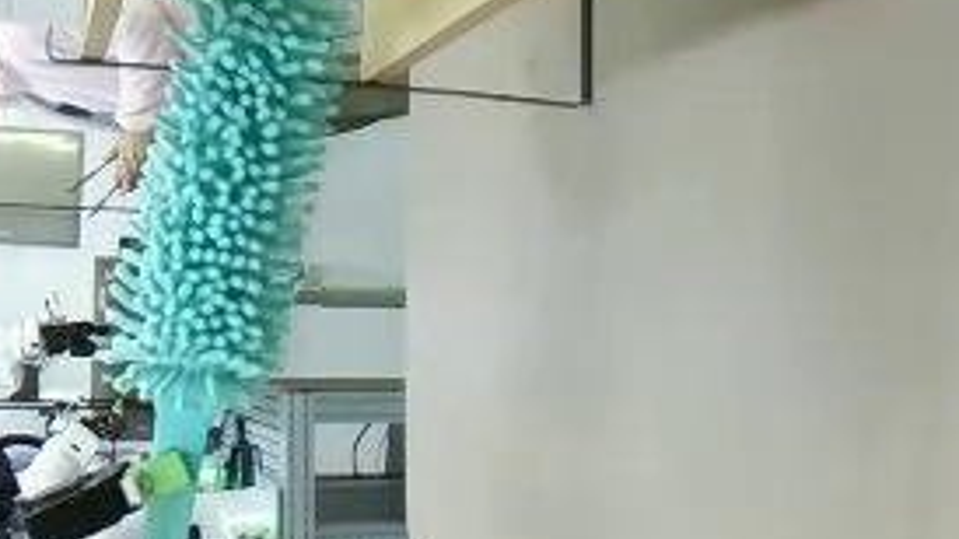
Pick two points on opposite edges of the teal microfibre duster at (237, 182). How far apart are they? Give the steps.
Actual span ~ 10.1 cm
Endpoints: (149, 163), (314, 199)
Span in pixels = sqrt((314 - 149)**2 + (199 - 163)**2) = 169 px
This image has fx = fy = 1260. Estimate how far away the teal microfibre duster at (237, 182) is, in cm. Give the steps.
Distance = focal length * actual span / span in pixels = 1260 * 10.1 / 169 = 75.3 cm
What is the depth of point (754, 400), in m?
0.664
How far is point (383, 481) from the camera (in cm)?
262.8
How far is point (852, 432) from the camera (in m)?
0.586
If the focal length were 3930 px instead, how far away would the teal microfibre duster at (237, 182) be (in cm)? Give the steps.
Distance = focal length * actual span / span in pixels = 3930 * 10.1 / 169 = 234.9 cm
